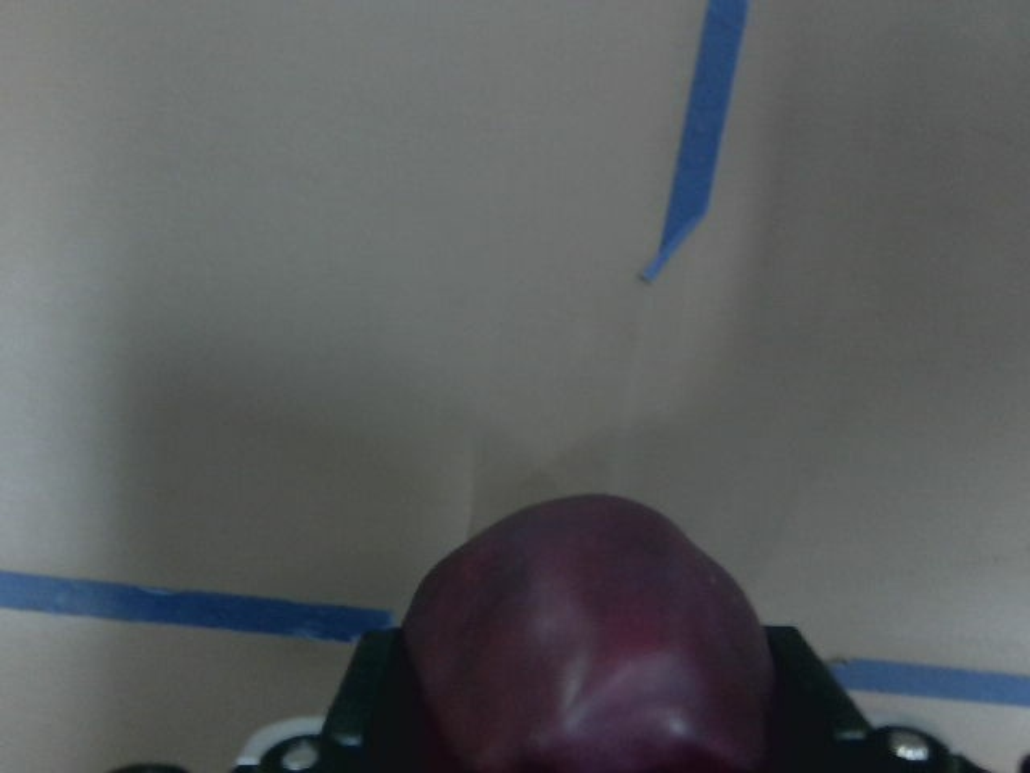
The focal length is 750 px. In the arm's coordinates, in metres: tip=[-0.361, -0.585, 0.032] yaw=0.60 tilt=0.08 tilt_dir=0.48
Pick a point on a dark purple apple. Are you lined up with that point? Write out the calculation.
Dark purple apple: at (581, 643)
Going straight down, the gripper lands at: (577, 657)
Gap right in the image ≈ -0.003 m
Gap up in the image ≈ 0.017 m
Image right, in the arm's axes = (cos(yaw), sin(yaw)) = (cos(0.60), sin(0.60)) = (0.825, 0.565)
Image up, in the arm's axes = (-sin(yaw), cos(yaw)) = (-0.565, 0.825)
Move = gap right · image right + gap up · image up = -0.003 · (0.825, 0.565) + 0.017 · (-0.565, 0.825) = (-0.012, 0.012) m
Target = tip + move = (-0.361, -0.585) + (-0.012, 0.012) = (-0.373, -0.573) m
Distance to move = √((-0.012)² + 0.012²) = 0.017 m
Lined up (within 0.02 m)? 0.017 < 0.02, so yes
